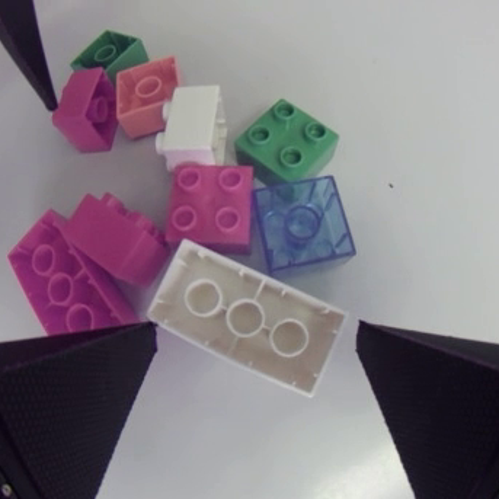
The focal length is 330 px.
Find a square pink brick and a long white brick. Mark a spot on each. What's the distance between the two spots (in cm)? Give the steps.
Square pink brick: pixel (211, 204), depth: about 11.9 cm
Long white brick: pixel (245, 319), depth: about 10.7 cm
Gap in the image plane: about 4.1 cm
Depth gap = 11.9 - 10.7 = 1.2 cm
Straight-line distance = sqrt(gap in the image plane^2 + depth gap^2) = sqrt(4.1^2 + 1.2^2) = 4.3 cm
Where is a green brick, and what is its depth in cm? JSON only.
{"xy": [290, 138], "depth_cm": 13.0}
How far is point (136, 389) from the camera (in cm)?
9.5
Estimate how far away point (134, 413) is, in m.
0.12
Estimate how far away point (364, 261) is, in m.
0.14
